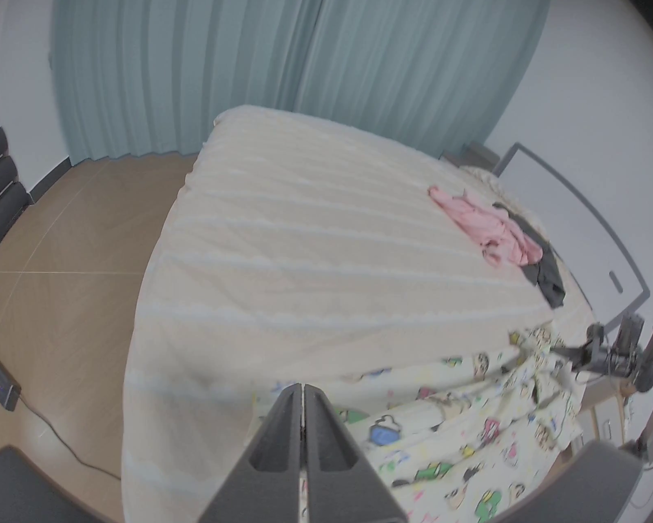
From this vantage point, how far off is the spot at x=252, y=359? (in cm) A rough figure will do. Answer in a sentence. The distance between the lens and the spot at x=252, y=359 is 17 cm.
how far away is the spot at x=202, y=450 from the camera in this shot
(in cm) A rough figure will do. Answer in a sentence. The z-distance from the camera to the spot at x=202, y=450 is 11 cm.
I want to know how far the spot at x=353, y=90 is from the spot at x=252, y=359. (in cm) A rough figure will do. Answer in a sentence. The estimated distance from the spot at x=252, y=359 to the spot at x=353, y=90 is 155 cm.
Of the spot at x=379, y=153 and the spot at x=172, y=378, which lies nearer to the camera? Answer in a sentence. Depth-wise, of the spot at x=379, y=153 and the spot at x=172, y=378, the nearer is the spot at x=172, y=378.
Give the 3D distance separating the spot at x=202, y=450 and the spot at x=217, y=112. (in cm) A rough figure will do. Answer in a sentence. Taking depth into account, the spot at x=202, y=450 and the spot at x=217, y=112 are 158 cm apart.
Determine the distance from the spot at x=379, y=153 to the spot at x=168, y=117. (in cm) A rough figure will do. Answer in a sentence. The 3D distance between the spot at x=379, y=153 and the spot at x=168, y=117 comes to 134 cm.
